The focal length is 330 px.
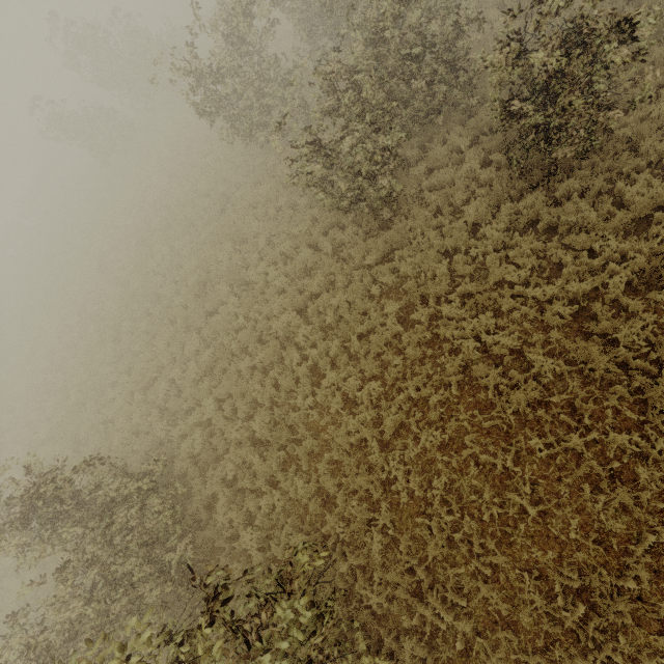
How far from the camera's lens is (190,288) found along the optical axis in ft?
46.5

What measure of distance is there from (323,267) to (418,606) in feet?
29.2

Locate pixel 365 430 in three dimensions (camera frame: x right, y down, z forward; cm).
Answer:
(79, 230, 778)

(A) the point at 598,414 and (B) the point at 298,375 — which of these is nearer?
(A) the point at 598,414

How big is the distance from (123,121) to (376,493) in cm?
3091

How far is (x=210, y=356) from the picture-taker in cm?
1175

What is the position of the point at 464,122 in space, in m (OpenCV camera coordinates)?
(4.24, -6.70, 10.63)

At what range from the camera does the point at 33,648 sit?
588cm

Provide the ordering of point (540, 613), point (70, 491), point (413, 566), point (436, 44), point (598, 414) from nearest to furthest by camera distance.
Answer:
point (540, 613), point (598, 414), point (413, 566), point (70, 491), point (436, 44)

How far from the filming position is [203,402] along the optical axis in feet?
35.9

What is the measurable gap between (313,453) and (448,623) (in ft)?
14.2

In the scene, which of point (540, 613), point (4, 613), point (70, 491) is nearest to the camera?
point (540, 613)

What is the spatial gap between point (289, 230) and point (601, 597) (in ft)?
39.0

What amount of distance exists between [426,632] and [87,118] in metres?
33.3

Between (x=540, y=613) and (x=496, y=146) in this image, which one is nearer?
(x=540, y=613)

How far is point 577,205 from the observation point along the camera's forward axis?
24.8 feet

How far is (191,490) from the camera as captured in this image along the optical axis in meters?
10.3

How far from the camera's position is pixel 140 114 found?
95.4ft

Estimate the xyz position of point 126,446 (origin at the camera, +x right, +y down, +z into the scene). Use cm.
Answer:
(-742, 413, 1197)

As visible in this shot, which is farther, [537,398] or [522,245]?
[522,245]

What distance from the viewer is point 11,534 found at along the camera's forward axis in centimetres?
697

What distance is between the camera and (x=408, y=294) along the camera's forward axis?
30.6 ft

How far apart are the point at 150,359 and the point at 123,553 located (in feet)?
26.4
